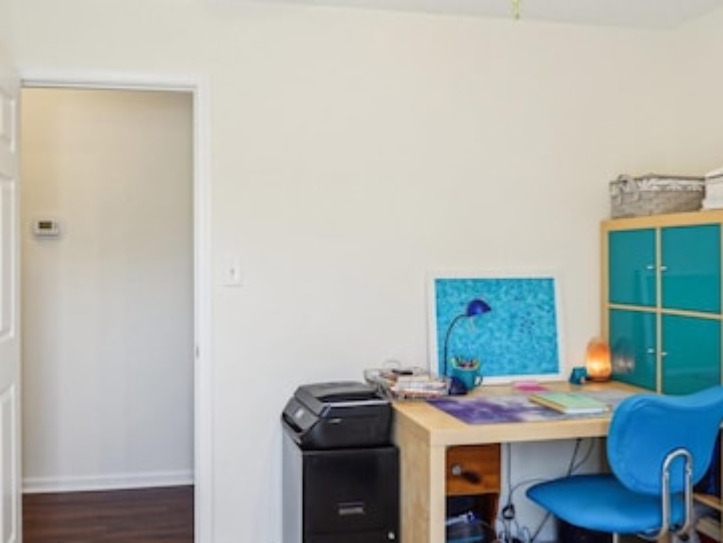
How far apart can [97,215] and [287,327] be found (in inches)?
62.5

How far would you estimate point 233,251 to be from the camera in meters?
2.73

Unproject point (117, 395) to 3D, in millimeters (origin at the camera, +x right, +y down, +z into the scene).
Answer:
(-1432, 725, 3701)

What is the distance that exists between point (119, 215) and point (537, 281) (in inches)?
91.7

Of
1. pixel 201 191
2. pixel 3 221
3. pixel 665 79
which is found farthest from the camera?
pixel 665 79

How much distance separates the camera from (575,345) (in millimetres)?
3158

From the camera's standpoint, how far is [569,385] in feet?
9.93

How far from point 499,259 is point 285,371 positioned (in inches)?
43.6

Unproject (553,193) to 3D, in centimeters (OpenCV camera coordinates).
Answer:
(89, -37, 315)

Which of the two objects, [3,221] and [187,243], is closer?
[3,221]

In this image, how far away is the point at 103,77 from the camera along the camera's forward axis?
258 cm

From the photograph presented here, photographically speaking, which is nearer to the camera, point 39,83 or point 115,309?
point 39,83

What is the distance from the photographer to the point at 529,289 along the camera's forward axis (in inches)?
122

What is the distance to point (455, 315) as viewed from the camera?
9.80 ft

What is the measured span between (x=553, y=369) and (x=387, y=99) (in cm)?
145

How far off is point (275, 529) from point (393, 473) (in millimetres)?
737

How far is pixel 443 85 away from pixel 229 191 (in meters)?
1.09

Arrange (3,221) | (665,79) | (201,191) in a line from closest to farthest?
(3,221) < (201,191) < (665,79)

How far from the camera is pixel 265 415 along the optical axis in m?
2.77

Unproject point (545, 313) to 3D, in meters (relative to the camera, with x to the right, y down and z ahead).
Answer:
(0.84, 0.19, 3.11)

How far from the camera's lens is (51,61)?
2.53 metres

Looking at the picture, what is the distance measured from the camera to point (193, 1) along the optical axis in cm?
267
